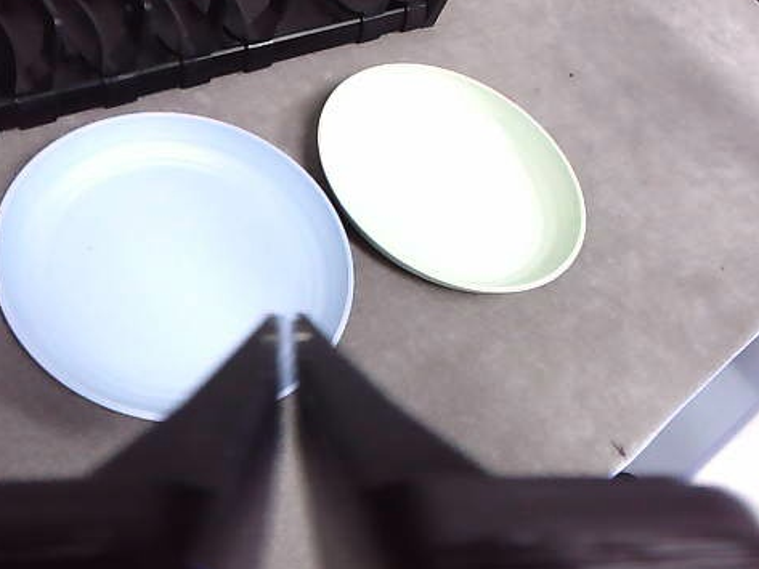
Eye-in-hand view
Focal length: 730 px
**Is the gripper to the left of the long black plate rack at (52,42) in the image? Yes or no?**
No.

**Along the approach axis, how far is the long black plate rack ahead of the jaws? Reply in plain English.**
Projected onto the approach axis, the distance from the fingertips to the long black plate rack comes to 31.6cm.

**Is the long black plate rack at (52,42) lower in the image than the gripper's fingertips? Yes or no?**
No.

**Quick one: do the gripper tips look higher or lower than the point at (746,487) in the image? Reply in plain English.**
The gripper tips are higher in the image.

